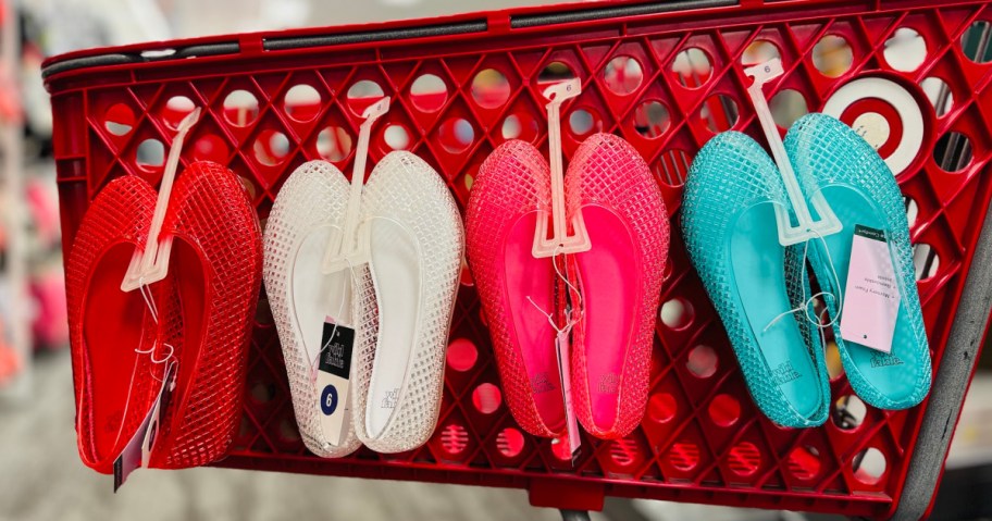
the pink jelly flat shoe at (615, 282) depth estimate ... 51.5 centimetres.
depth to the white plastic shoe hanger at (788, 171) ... 47.9 centimetres.
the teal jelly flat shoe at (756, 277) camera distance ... 51.0 centimetres.
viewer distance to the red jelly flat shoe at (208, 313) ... 51.0 centimetres.
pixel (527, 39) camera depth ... 49.7 centimetres.
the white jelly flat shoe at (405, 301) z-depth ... 52.0 centimetres.
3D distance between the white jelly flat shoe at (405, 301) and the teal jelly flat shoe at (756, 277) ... 28.7 centimetres.
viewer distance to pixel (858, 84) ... 49.9 centimetres.
